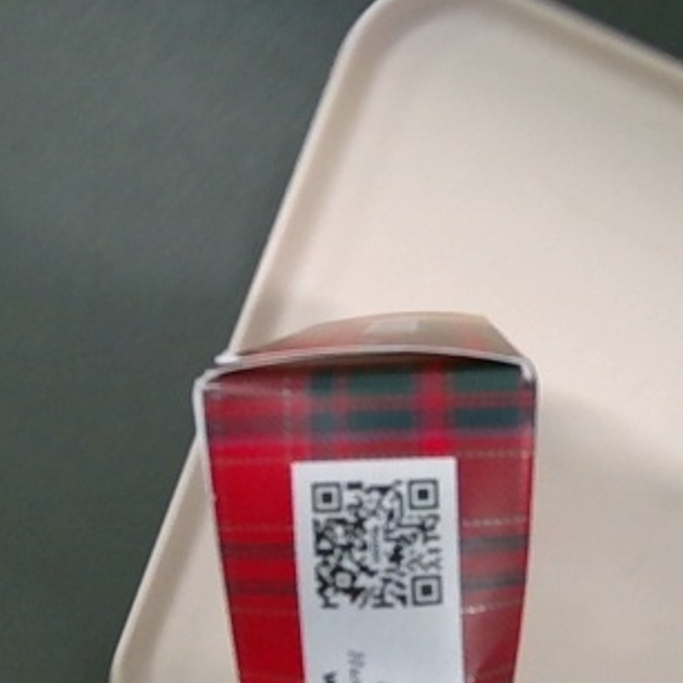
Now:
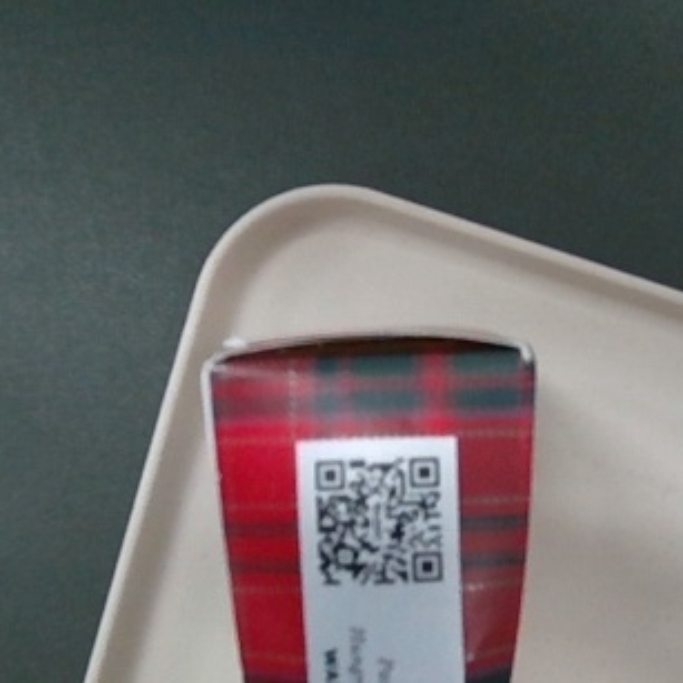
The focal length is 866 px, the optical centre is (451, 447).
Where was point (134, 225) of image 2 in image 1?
out of view
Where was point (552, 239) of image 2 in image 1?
[640, 46]
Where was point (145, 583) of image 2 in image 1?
[263, 306]
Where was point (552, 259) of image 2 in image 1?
[638, 62]
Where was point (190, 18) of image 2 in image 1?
out of view
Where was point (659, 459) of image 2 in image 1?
out of view
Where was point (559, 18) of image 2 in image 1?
out of view
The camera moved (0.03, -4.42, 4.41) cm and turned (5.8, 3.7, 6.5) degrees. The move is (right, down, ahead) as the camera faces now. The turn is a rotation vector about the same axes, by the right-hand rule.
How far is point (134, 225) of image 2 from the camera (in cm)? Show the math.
Match in image 1: out of view, so can't triangulate
Estimated depth ≈ 22.2 cm
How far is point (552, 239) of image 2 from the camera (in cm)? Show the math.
Match in image 1: (640, 46)
Lens distortion: small
Corrected for the turn = (640, 46) rotated by (-5.8, -3.7, -6.5) degrees = (537, 137)
Parallax in y = 137 − 239 = -102 px
Pixels from centre = 137 − 447 = -310 px
Depth = (focal length × move down − pixels from centre × move ahead) ÷ parallax = (866 × (-4.42) − (-310) × 4.41) ÷ (-102) = (-3827.72 − (-1367.1)) ÷ (-102) = -2460.62 ÷ (-102) = 24.1 cm
